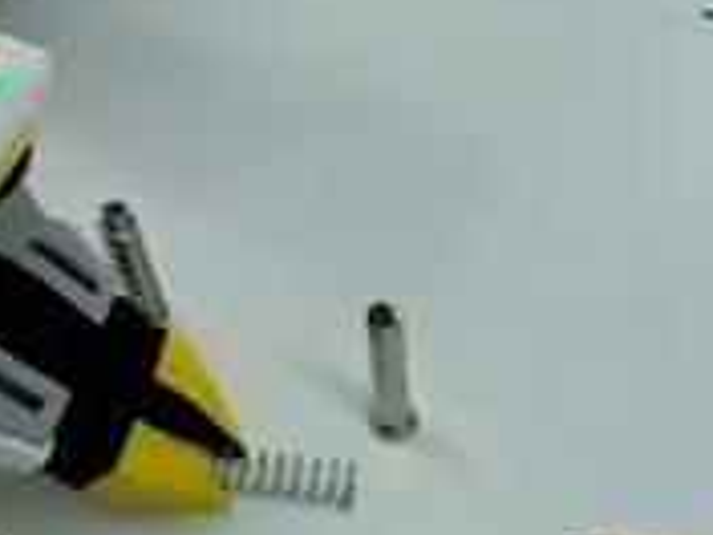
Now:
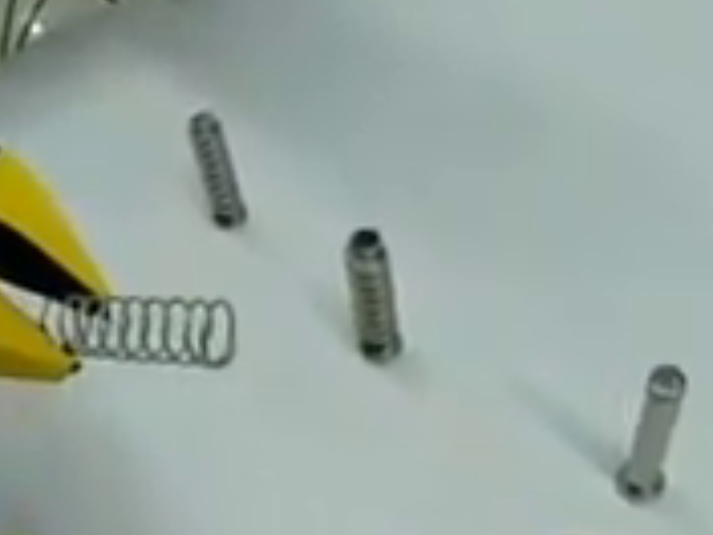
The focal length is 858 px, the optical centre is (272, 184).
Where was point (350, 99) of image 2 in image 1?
[145, 93]
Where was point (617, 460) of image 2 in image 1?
[367, 402]
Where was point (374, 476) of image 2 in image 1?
hidden
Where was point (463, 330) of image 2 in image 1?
[241, 297]
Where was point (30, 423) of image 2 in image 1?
out of view
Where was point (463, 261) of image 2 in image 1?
[243, 234]
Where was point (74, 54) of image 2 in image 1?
out of view
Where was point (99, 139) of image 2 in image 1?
out of view
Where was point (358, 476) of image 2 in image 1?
hidden
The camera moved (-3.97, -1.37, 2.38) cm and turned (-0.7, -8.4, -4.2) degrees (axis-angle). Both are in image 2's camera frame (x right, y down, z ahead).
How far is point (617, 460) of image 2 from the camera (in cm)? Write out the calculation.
Same point in image 1: (367, 402)
Lens distortion: too large to triangulate
Depth by eye ≈ 26.5 cm
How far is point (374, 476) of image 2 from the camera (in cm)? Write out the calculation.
Same point in image 1: hidden, so can't triangulate
Depth by eye ≈ 28.2 cm
